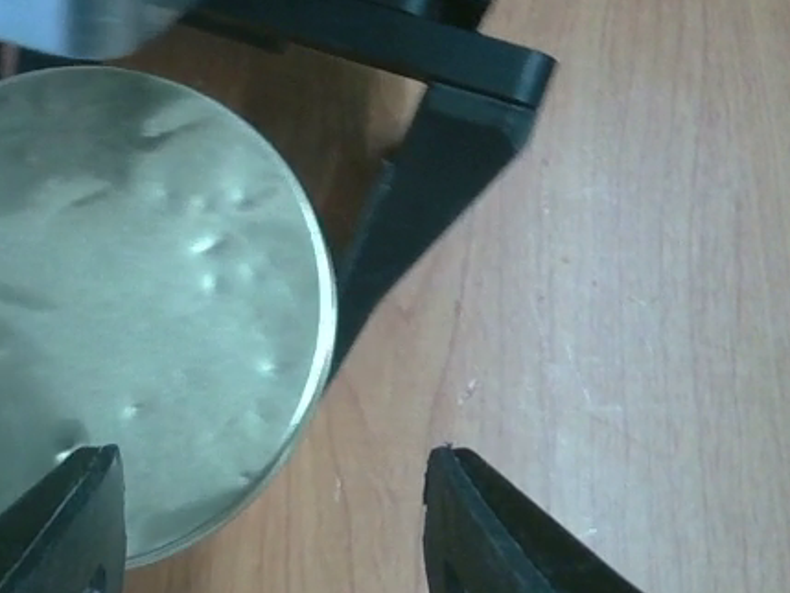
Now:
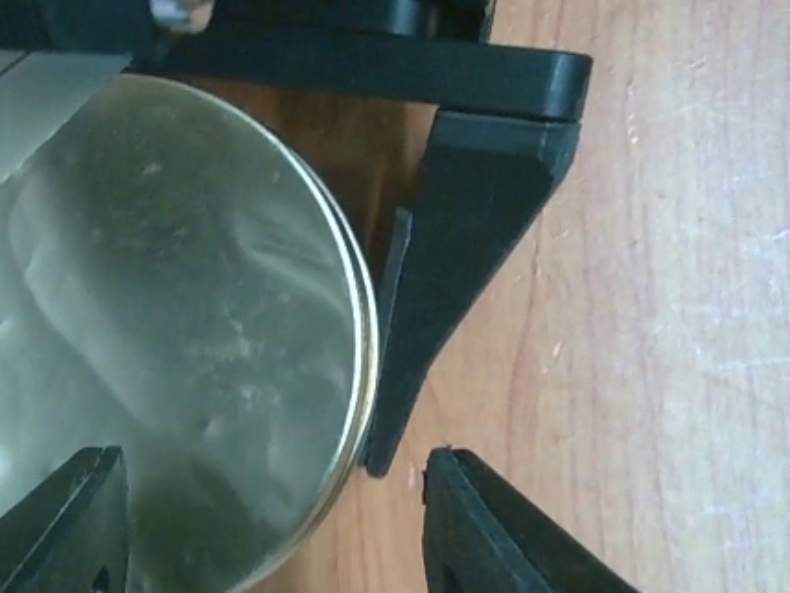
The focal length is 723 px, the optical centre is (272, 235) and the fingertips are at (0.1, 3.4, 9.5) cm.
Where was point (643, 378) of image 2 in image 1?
[541, 414]
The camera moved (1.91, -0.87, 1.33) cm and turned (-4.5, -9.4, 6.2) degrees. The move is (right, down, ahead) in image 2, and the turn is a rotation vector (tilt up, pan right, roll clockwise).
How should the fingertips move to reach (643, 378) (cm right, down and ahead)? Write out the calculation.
Match in image 1: (541, 414)
Lens distortion: small
Corrected for the turn = (541, 414) rotated by (4.5, 9.4, -6.2) degrees = (697, 328)
Parallax in x = 697 − 643 = 54 px
Pixels from centre = 697 − 272 = 425 px
Depth = (focal length × move right − pixels from centre × move ahead) ÷ parallax = (723 × 1.91 − 425 × 1.33) ÷ 54 = (1380.93 − 565.25) ÷ 54 = 815.68 ÷ 54 = 15.1 cm
Right of the camera = (x − centre x) × depth ÷ focal length = (643 − 272) × 15.1 ÷ 723 = 7.7 cm
Down from the camera = (y − centre y) × depth ÷ focal length = (378 − 235) × 15.1 ÷ 723 = 3.0 cm
Offset = (right, down, depth) − fingertips = (7.7, 3.0, 15.1) − (0.1, 3.4, 9.5) = (7.6, -0.4, 5.6) cm
Would closing now pinch that exact spot? no
